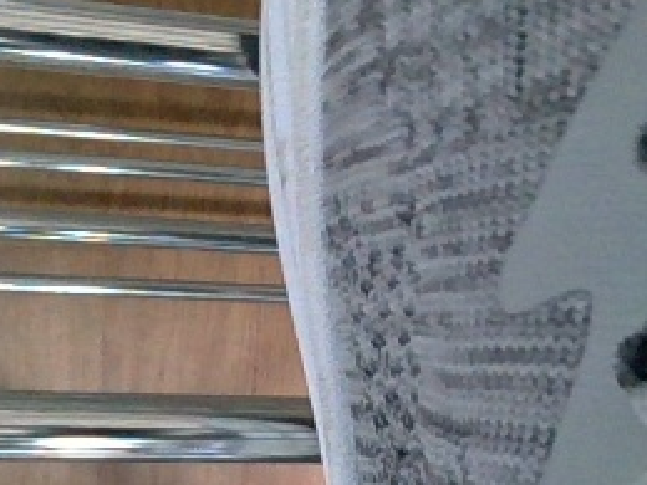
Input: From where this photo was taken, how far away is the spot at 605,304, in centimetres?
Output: 6.8 cm.
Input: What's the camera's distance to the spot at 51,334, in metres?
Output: 0.666 m from the camera.
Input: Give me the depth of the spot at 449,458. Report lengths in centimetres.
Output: 8.0 cm, roughly.
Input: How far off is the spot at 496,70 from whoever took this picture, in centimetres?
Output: 7.9 cm from the camera.
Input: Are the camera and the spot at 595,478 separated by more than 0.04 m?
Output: yes
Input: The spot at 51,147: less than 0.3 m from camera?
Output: no
